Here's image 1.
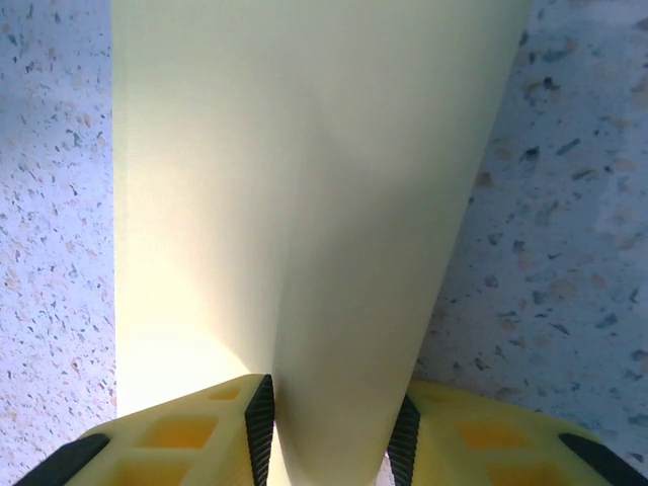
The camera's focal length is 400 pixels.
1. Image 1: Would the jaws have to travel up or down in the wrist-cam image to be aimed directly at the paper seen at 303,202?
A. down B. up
B.
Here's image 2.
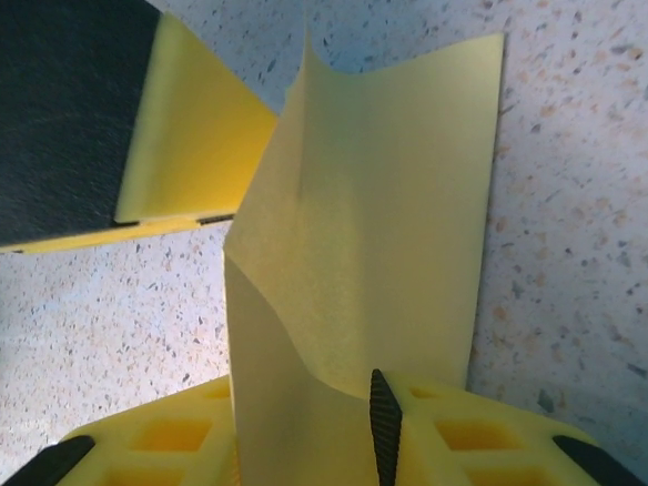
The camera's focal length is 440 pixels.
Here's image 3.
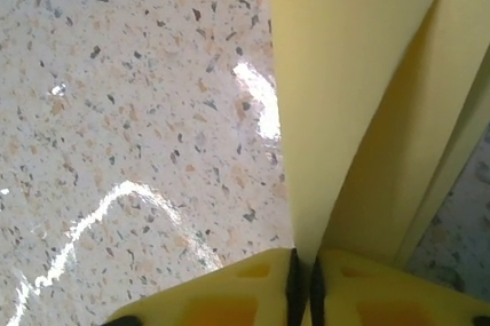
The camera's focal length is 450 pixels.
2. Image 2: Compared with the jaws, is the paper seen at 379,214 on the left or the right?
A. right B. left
A.
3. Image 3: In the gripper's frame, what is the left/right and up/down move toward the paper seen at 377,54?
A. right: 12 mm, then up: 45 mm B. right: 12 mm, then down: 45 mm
A.
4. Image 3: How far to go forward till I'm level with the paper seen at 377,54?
6 mm
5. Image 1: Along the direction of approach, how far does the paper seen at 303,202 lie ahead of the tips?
12 mm
